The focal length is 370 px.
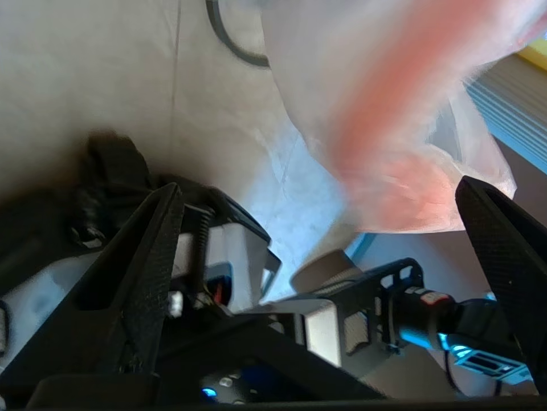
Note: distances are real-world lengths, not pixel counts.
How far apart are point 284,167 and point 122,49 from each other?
1.661 feet

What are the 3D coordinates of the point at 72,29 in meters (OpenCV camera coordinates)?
(-0.265, -0.231, 0.503)

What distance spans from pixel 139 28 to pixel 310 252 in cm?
101.5

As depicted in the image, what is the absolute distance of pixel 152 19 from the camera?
548mm

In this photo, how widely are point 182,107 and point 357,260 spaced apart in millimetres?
1181

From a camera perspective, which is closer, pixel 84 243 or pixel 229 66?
pixel 84 243

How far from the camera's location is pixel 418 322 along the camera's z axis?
51.6 centimetres

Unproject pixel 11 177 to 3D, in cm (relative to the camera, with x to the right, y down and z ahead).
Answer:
(-40.4, -4.2, 58.9)

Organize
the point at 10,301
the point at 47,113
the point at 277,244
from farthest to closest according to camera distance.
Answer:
the point at 277,244
the point at 47,113
the point at 10,301

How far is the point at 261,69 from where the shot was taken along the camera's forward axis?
28.33 inches

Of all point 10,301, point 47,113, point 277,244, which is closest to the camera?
point 10,301

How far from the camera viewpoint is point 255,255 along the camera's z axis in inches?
23.68

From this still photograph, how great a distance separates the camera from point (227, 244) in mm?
536

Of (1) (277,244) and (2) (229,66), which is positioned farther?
(1) (277,244)

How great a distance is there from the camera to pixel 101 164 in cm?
53.6

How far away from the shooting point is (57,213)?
446mm

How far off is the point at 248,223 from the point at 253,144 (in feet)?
1.11

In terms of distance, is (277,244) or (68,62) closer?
(68,62)

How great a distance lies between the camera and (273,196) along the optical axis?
103.6 cm

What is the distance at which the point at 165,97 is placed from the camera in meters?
0.65

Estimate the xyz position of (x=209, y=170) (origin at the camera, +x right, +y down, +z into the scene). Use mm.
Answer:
(-140, -76, 831)

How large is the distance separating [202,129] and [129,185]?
0.26 metres

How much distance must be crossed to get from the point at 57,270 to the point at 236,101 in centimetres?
45.0
